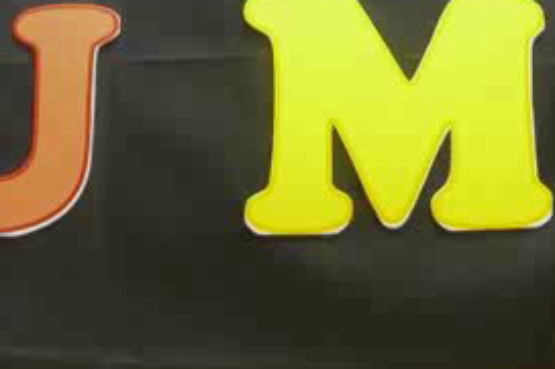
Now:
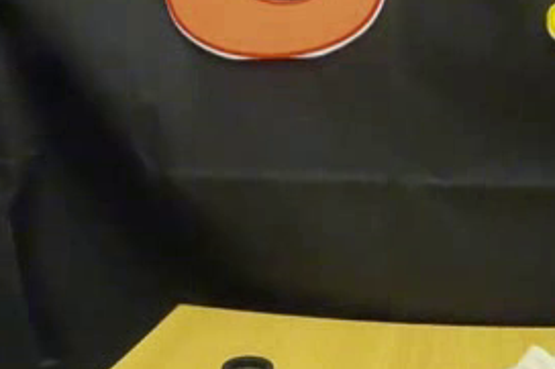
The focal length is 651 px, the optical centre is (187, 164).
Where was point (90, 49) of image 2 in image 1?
out of view
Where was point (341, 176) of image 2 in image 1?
[33, 350]
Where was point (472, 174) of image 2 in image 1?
[163, 354]
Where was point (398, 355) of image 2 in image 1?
out of view
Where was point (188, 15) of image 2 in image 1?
out of view
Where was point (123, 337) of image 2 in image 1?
out of view
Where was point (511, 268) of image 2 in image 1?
out of view
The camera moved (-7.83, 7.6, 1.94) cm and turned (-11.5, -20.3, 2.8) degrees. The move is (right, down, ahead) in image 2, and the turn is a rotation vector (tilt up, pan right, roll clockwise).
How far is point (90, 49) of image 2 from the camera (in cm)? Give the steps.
Same point in image 1: out of view, so can't triangulate
Depth ≈ 75.5 cm
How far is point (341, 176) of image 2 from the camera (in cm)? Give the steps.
Same point in image 1: (33, 350)
Lens distortion: too large to triangulate
Depth ≈ 68.8 cm
